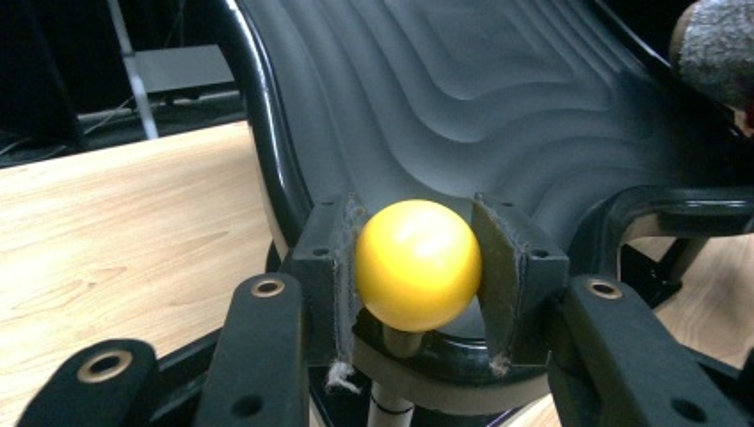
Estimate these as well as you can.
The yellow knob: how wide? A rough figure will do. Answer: Roughly 3cm
